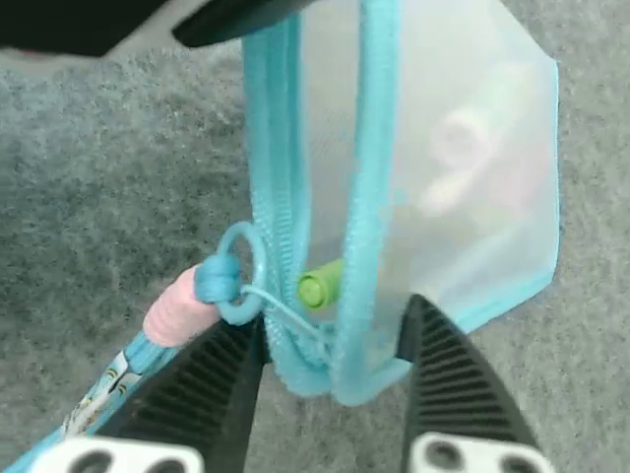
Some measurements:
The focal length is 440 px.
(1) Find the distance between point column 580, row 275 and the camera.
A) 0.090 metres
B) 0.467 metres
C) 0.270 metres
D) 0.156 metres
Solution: C) 0.270 metres
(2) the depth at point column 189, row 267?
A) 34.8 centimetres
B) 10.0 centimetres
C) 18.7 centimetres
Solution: C) 18.7 centimetres
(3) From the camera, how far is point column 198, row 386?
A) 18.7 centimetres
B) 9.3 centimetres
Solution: B) 9.3 centimetres
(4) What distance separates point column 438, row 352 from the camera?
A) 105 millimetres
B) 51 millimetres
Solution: A) 105 millimetres
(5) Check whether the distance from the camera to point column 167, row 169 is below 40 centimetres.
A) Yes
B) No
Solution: A) Yes
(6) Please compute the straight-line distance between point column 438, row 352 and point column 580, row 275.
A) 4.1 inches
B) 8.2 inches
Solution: B) 8.2 inches
